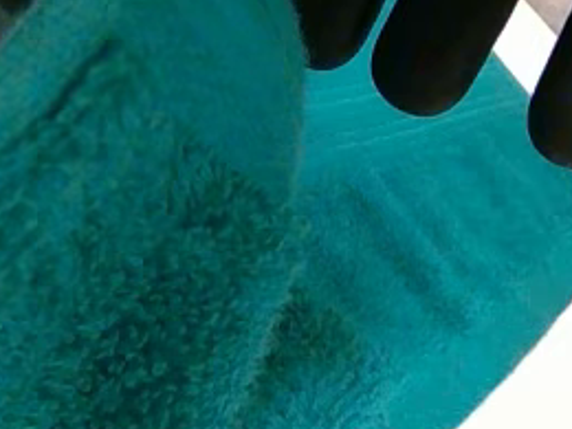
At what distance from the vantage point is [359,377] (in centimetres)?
19.2

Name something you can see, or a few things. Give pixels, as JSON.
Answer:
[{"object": "towel", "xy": [58, 346]}]

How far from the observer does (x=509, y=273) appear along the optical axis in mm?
270

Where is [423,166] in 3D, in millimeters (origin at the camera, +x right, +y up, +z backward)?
(44, 16, -278)

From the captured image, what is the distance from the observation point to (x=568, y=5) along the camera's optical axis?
554mm

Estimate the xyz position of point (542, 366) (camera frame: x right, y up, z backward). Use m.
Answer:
(0.076, -0.045, -0.259)

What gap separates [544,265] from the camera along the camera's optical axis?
29.2 cm

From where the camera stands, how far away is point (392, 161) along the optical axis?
266 millimetres

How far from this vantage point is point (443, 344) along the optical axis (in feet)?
0.740

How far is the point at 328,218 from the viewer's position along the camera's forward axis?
0.737 feet

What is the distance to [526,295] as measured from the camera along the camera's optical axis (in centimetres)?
27.1
